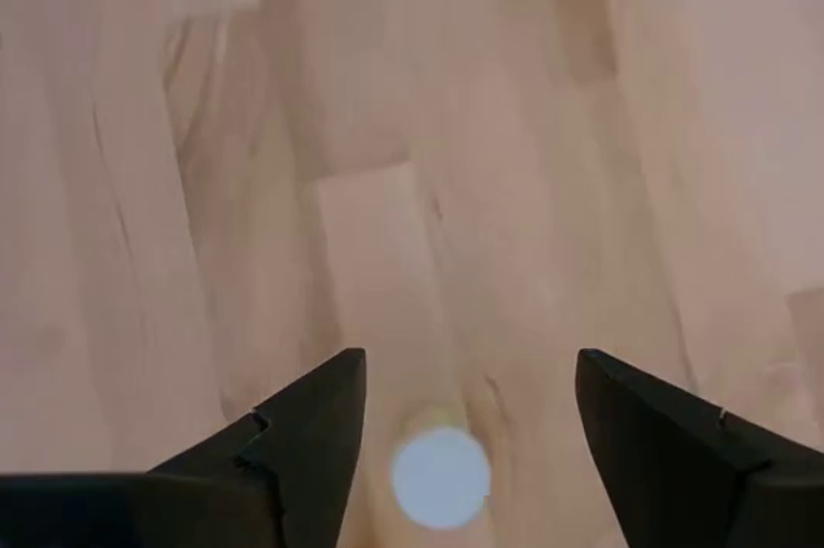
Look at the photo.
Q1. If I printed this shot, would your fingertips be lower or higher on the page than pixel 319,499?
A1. Higher

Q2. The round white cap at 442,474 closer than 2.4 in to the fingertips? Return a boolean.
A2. True

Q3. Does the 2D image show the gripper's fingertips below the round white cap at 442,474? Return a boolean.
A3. False

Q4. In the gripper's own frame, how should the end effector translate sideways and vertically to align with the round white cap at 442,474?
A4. Left 0.3 in; down 1.6 in

